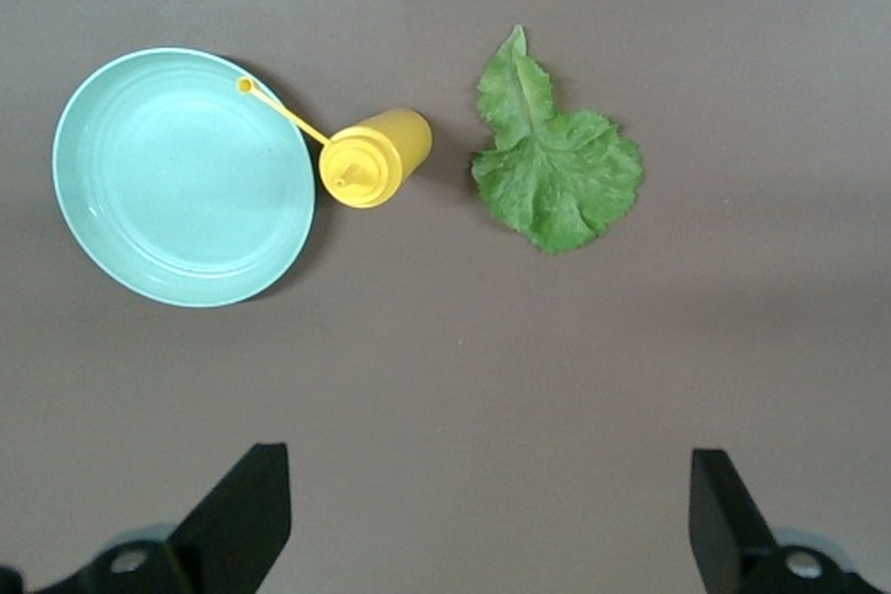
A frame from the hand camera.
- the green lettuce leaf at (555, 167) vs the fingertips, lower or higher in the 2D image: higher
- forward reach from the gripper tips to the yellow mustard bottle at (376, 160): 9in
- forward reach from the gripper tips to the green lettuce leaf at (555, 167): 14in
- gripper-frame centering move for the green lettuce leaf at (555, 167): right: 1in, up: 2in
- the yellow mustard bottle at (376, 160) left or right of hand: left
